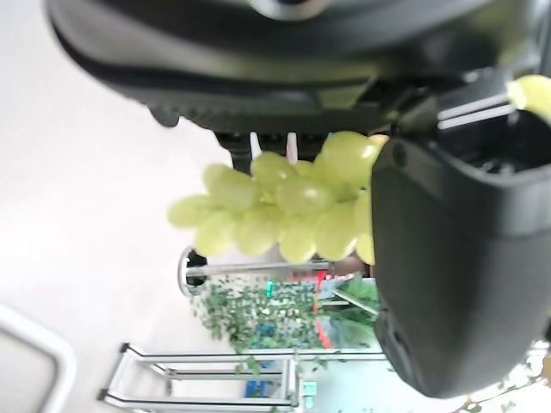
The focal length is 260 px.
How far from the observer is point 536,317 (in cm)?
6.1

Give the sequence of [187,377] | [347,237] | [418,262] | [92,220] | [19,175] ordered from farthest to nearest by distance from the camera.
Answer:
[187,377] → [92,220] → [19,175] → [347,237] → [418,262]

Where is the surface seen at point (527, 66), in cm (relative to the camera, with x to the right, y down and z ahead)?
(5.6, -3.5, 6.3)

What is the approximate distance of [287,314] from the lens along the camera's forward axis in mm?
1672

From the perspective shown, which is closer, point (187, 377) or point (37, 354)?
point (37, 354)

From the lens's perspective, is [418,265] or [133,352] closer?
[418,265]

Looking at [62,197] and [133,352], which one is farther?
[133,352]

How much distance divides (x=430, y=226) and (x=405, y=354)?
0.047m

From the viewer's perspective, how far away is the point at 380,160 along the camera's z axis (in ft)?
0.217

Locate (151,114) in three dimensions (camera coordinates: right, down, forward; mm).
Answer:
(-638, -471, 1241)

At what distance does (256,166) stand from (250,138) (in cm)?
1.5

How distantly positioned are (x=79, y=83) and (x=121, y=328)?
0.880 m

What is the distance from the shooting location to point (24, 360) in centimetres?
67.4

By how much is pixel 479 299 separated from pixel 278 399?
1.034m

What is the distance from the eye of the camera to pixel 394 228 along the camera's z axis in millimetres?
69

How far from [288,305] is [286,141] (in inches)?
65.82

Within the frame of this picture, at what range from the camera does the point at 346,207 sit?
0.093 meters

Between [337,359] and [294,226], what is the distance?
3.864 ft

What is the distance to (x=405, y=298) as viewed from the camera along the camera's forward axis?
0.241 ft

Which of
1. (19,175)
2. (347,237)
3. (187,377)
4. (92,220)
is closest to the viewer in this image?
(347,237)

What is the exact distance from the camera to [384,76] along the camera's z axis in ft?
0.165

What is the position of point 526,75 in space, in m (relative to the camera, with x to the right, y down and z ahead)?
(0.066, -0.039, 0.074)

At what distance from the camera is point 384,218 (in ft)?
0.233
